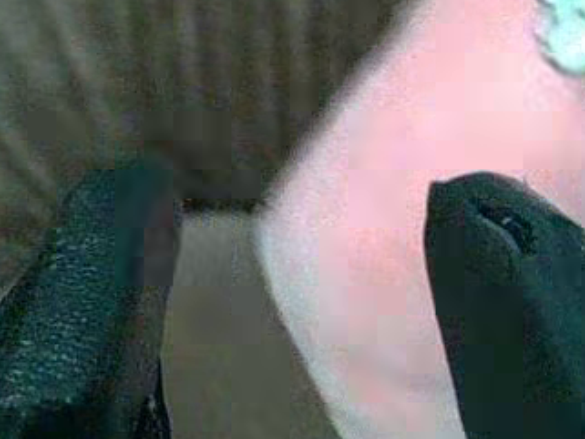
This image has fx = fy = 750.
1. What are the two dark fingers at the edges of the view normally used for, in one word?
Gripping
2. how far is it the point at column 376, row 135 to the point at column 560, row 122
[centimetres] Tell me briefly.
It comes to 12.1 cm.
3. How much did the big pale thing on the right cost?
I can't tell its price from the photo.
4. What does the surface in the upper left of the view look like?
Brownish-grey with faint stripes
